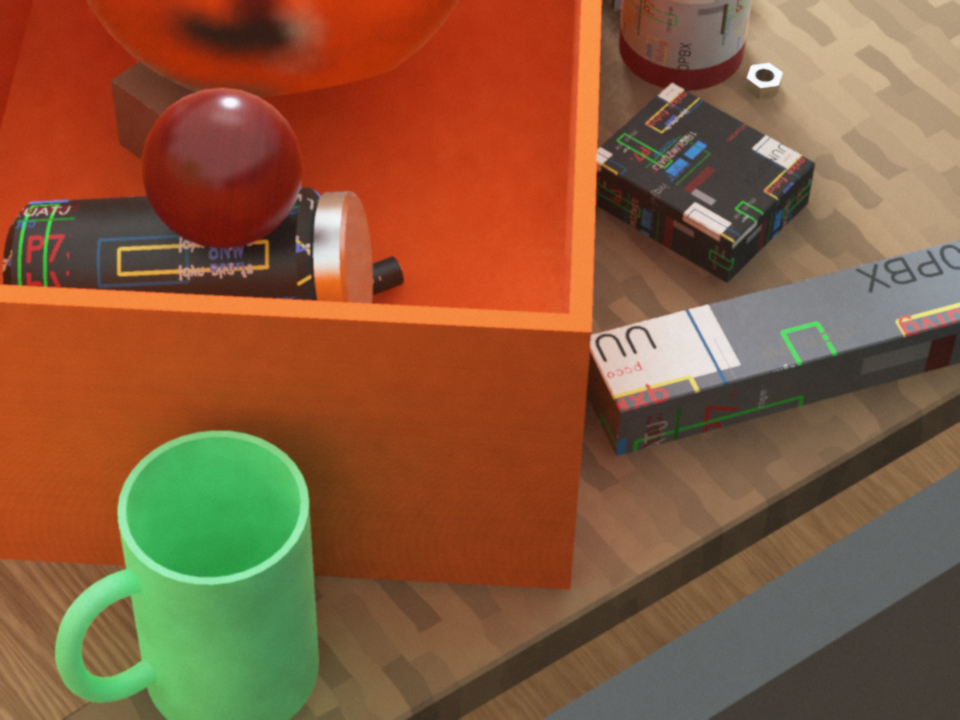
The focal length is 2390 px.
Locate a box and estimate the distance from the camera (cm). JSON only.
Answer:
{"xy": [701, 181], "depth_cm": 113.7}

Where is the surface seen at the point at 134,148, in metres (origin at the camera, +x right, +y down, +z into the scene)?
(-0.170, -0.104, 1.174)

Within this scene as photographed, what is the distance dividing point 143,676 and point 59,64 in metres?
0.392

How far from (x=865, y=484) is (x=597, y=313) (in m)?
1.028

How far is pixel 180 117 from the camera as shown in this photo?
970 mm

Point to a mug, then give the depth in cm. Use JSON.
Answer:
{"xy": [204, 622], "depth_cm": 90.4}

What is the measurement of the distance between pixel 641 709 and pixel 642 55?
2.427 feet

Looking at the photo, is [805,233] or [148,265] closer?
[148,265]

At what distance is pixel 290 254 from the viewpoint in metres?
1.010

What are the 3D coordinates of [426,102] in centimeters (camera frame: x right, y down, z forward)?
(-2.7, -13.0, 120.5)

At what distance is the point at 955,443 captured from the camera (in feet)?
6.998

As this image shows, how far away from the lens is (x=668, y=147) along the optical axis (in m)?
1.152

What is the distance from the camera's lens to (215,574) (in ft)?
3.279

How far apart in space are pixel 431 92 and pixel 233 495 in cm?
32.4

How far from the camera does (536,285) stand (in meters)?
1.128

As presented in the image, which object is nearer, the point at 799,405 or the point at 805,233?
the point at 799,405

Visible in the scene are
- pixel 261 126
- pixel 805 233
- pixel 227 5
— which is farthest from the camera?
pixel 805 233

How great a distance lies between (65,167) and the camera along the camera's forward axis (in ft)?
3.845

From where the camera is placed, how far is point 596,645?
6.529ft
